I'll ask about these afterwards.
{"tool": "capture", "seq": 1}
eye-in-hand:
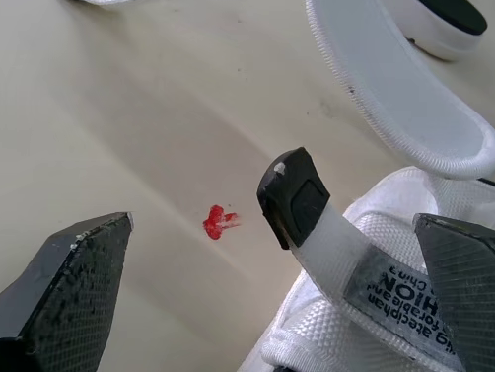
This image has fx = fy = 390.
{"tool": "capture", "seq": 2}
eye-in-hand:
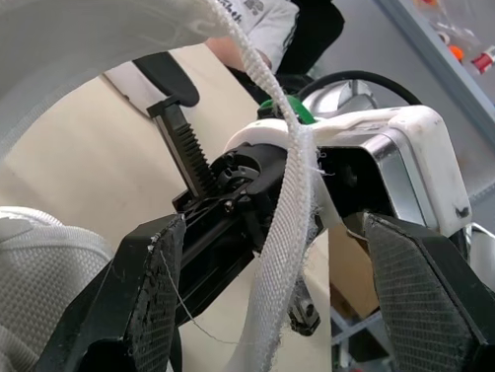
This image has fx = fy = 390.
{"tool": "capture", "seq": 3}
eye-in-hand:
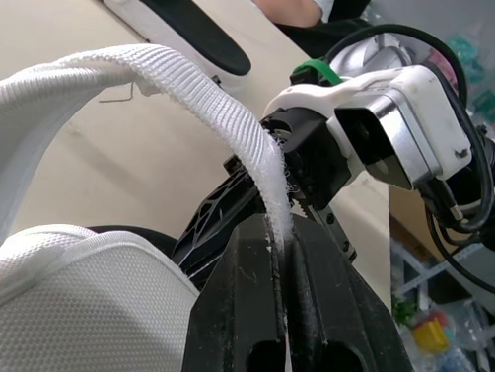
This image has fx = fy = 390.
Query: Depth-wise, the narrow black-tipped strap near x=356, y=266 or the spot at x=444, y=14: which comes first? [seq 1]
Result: narrow black-tipped strap near x=356, y=266
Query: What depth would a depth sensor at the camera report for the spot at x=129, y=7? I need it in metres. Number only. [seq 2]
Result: 0.077
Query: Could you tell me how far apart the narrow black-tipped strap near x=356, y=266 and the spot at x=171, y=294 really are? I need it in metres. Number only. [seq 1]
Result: 0.054
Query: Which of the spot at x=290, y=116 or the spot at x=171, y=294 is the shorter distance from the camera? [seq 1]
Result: spot at x=171, y=294
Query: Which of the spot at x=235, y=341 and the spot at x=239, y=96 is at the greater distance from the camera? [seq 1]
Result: spot at x=239, y=96
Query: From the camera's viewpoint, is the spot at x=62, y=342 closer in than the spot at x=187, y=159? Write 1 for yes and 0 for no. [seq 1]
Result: 1
